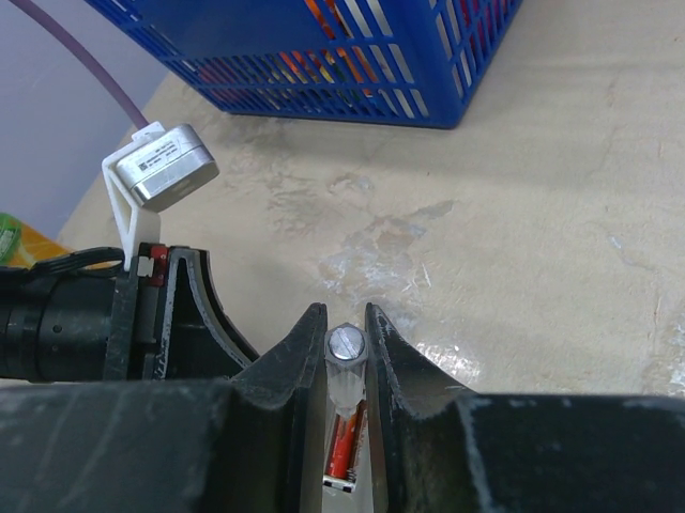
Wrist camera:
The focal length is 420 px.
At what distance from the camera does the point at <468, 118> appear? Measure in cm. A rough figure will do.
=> about 34 cm
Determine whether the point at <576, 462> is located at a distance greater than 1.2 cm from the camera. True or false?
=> true
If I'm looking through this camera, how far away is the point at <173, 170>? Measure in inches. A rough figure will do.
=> about 8 in
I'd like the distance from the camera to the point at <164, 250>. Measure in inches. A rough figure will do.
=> about 8 in
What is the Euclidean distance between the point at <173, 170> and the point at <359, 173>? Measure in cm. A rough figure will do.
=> about 19 cm
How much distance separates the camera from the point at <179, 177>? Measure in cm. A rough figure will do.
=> about 20 cm
